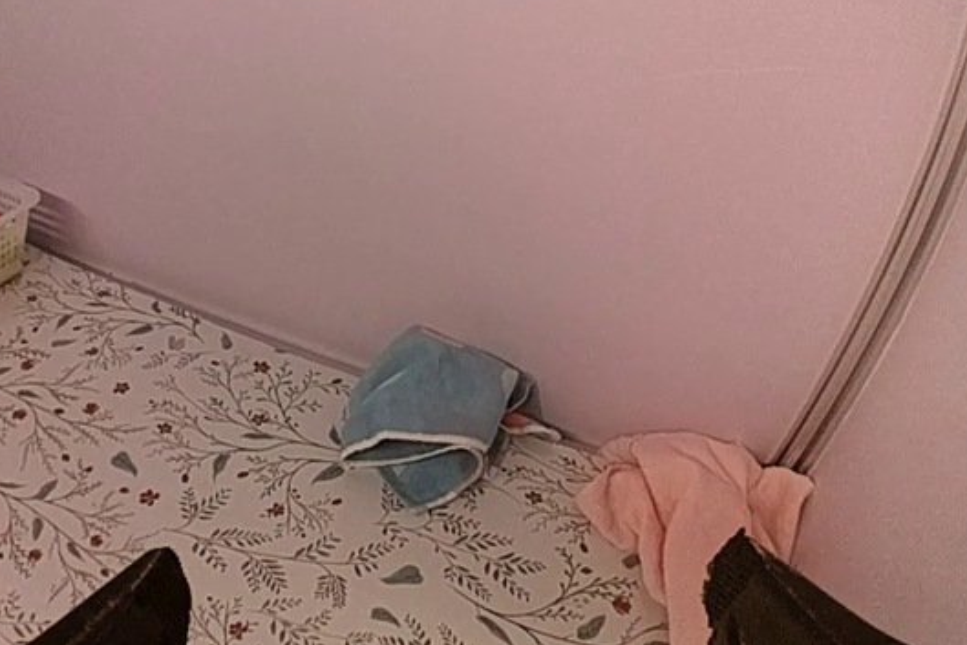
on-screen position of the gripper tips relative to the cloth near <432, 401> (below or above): below
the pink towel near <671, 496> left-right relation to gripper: right
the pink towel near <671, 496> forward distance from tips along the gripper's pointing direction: 28.3 centimetres
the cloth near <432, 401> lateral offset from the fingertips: 0.8 centimetres to the left
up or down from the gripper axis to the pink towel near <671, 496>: down
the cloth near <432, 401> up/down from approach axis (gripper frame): 23.3 centimetres down
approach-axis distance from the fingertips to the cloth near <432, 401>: 35.8 centimetres
